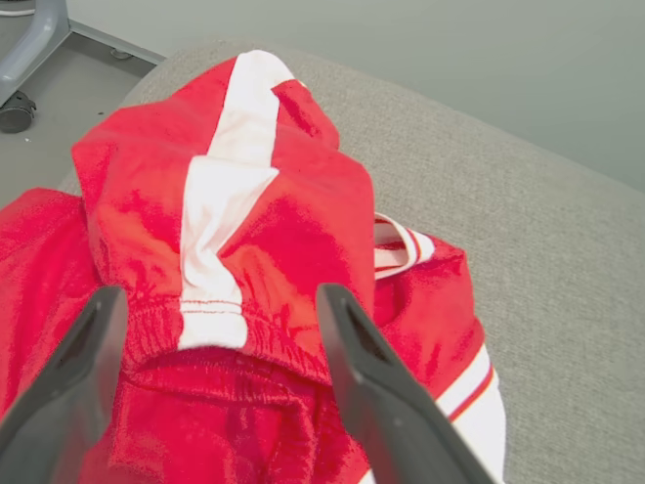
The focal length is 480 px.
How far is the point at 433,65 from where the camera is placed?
2.058 feet

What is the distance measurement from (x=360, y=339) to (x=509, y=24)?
1.892 ft

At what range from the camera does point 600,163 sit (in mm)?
687

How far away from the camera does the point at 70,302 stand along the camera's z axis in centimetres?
16.0

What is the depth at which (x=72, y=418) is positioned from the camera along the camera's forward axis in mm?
66

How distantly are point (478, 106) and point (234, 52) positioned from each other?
39.2 centimetres

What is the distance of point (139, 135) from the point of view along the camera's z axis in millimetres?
186

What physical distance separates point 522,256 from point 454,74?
38.3 cm

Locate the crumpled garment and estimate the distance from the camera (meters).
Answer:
[236, 184], 0.169 meters

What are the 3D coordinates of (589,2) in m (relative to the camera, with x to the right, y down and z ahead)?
(0.265, -0.240, 0.533)

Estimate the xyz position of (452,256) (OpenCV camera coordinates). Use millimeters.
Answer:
(59, 7, 233)

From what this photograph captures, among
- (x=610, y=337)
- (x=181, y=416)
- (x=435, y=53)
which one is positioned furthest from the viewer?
(x=435, y=53)

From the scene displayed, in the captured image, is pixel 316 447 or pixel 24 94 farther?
pixel 24 94

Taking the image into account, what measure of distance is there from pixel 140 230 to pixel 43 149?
2.082ft

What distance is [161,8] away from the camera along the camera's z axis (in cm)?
64.0

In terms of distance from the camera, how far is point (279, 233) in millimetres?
183

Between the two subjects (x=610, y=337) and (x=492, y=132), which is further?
(x=492, y=132)

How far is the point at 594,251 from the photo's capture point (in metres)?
0.338
